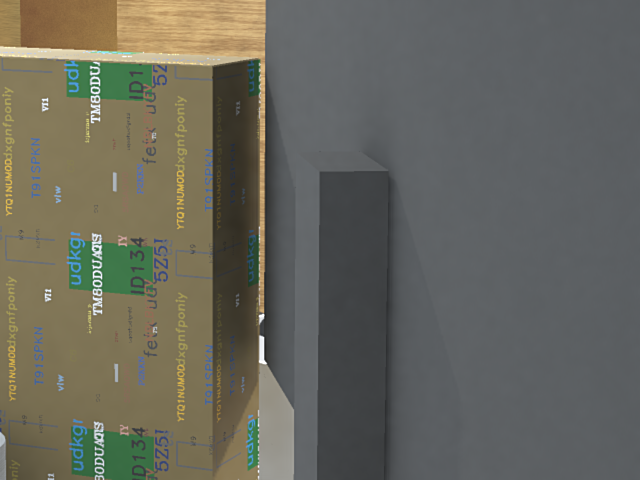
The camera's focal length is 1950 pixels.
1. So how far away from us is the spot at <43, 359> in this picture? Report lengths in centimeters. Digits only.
103.7
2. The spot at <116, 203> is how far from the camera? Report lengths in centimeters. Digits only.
100.5
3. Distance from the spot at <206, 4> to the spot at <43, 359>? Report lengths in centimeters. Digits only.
358.2
